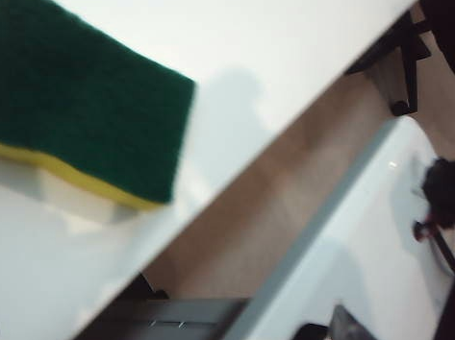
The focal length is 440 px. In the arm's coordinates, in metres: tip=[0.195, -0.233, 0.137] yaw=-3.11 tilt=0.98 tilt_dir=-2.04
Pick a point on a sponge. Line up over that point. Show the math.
Sponge: pixel (64, 98)
Going straight down, the gripper lands at: (15, 301)
Gap right in the image ≈ 0.000 m
Gap up in the image ≈ 0.082 m
Image right, in the arm's axes = (cos(yaw), sin(yaw)) = (cos(-3.11), sin(-3.11)) = (-1.000, -0.032)
Image up, in the arm's axes = (-sin(yaw), cos(yaw)) = (0.032, -1.000)
Move = gap right × image right + gap up × image up = 0.000 × (-1.000, -0.032) + 0.082 × (0.032, -1.000) = (0.003, -0.082) m
Goal = tip + move = (0.195, -0.233) + (0.003, -0.082) = (0.198, -0.315) m
Length of the move = √(0.003² + (-0.082)²) = 0.082 m
Lined up already (within 0.02 m)? 0.082 ≥ 0.02, so no
